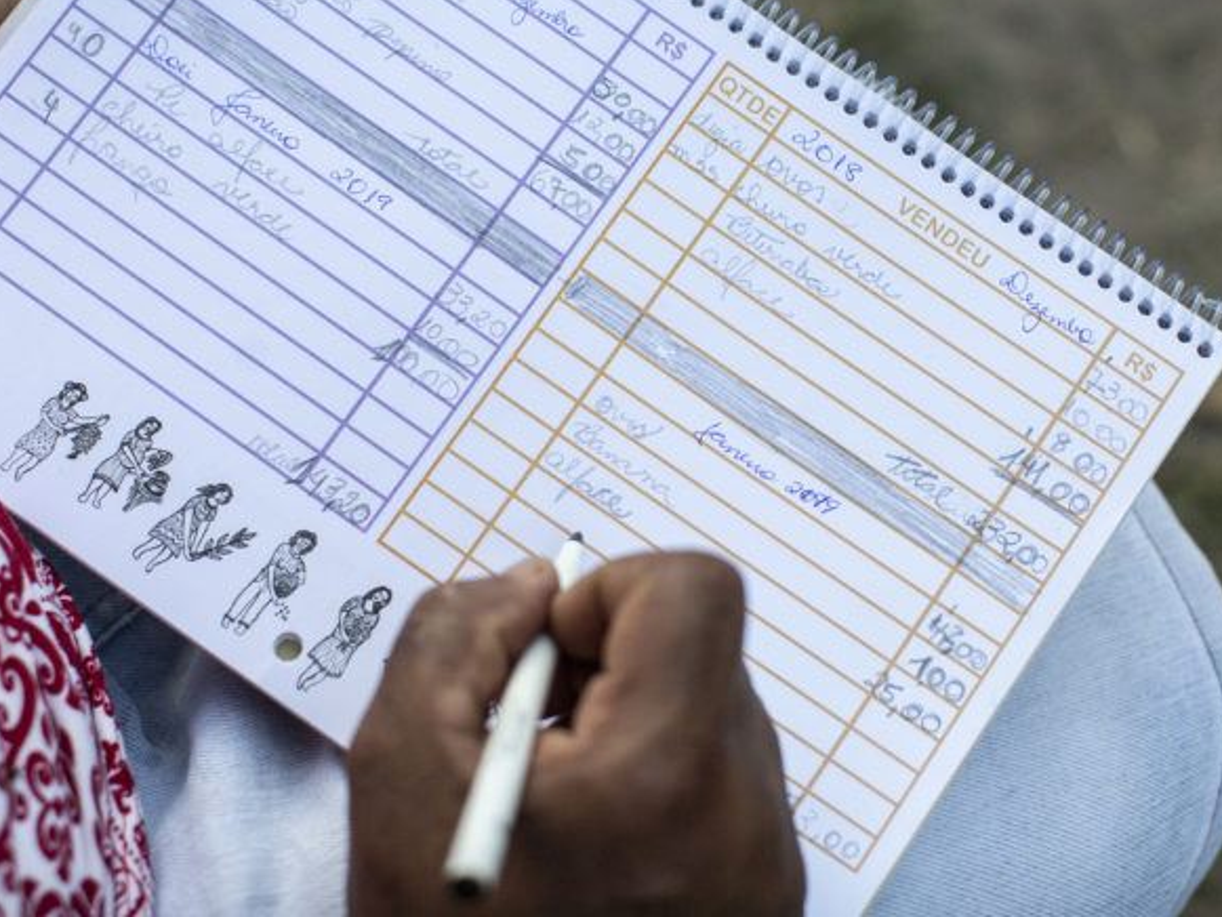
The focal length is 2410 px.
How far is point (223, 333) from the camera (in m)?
0.909
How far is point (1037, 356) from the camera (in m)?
0.925
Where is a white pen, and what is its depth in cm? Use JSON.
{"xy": [505, 756], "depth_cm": 73.5}
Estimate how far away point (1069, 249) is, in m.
0.931
